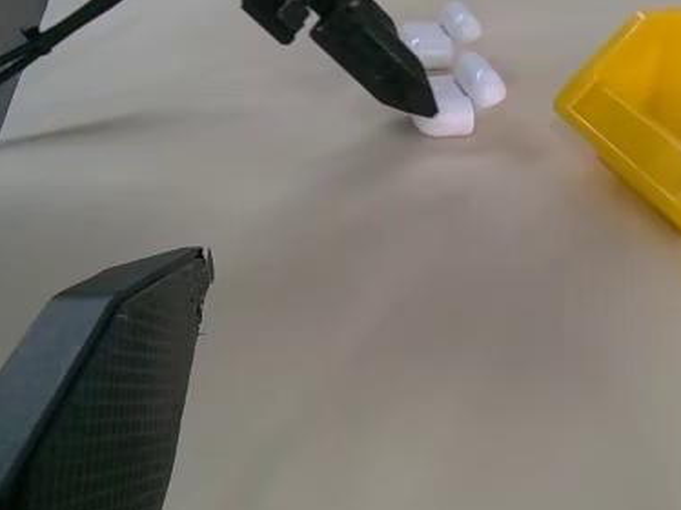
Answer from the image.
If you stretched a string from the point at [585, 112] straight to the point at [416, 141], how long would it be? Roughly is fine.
10 centimeters
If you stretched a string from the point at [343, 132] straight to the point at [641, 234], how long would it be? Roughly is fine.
17 centimeters
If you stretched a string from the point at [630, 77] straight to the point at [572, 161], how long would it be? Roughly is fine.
6 centimeters
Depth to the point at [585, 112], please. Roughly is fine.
35 centimeters
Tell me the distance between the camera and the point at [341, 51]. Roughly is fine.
34 centimeters
